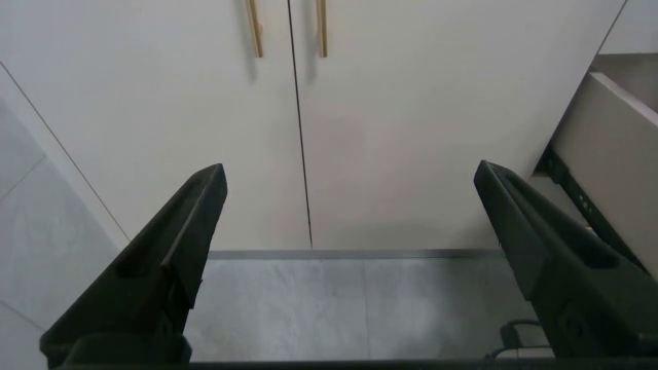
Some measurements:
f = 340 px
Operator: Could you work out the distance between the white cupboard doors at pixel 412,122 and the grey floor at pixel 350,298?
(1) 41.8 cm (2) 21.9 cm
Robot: (1)
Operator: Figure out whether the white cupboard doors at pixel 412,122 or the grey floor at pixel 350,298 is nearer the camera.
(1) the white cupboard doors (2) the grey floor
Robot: (1)
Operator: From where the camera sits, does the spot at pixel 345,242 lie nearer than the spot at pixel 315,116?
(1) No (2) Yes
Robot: (1)
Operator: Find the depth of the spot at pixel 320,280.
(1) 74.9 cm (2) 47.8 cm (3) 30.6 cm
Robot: (1)
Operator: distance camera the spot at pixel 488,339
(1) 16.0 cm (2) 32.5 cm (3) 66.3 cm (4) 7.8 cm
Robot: (3)
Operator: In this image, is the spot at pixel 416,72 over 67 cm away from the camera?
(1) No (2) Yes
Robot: (1)
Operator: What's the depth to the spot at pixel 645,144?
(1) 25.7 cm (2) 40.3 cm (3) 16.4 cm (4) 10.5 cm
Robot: (2)
